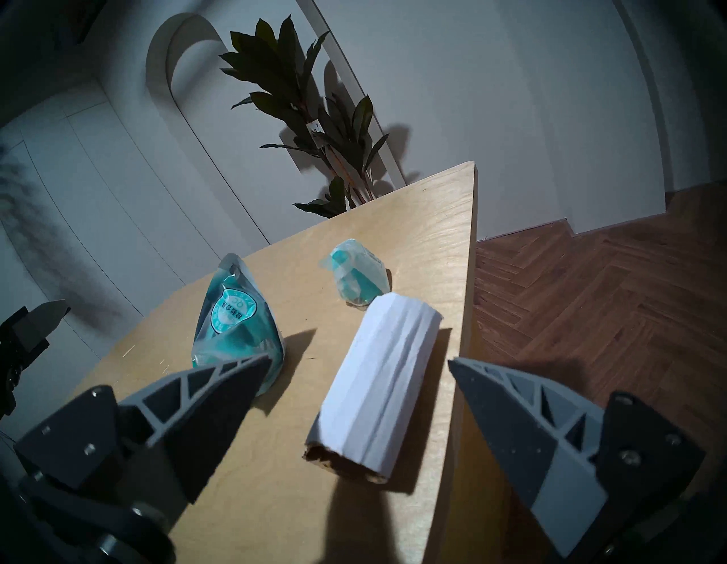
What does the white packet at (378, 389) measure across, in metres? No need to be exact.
0.04 metres
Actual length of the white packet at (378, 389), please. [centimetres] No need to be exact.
9 centimetres
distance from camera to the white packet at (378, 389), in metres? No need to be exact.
0.13 metres
